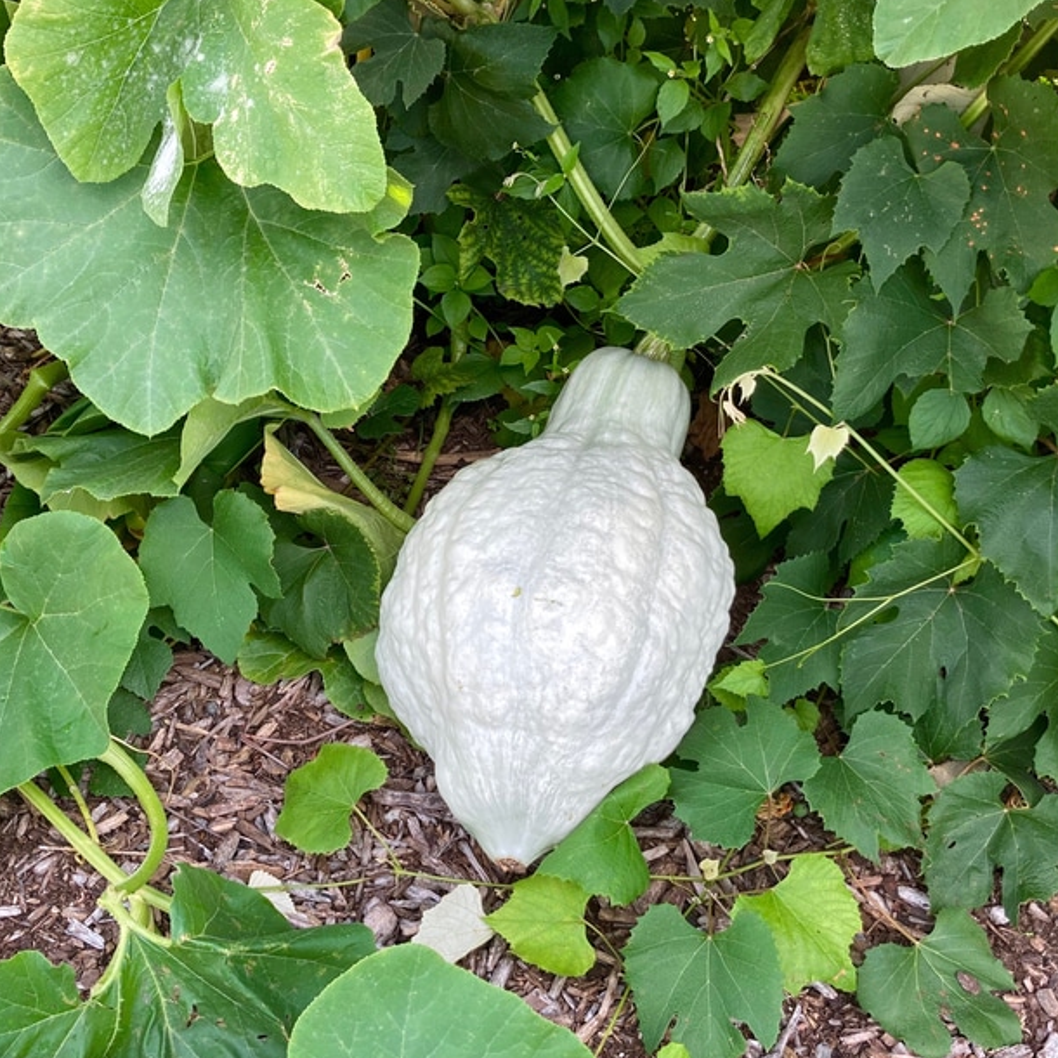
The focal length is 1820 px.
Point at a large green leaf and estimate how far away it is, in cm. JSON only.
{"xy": [170, 276], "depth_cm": 110.4}
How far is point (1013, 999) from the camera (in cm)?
119.5
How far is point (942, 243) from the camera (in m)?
1.12
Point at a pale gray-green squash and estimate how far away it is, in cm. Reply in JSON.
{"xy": [561, 609], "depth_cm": 114.2}
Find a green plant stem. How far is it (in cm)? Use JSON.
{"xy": [588, 191], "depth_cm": 127.7}
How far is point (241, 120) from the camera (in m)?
1.02
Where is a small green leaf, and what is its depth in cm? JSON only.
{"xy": [748, 280], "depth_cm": 118.6}
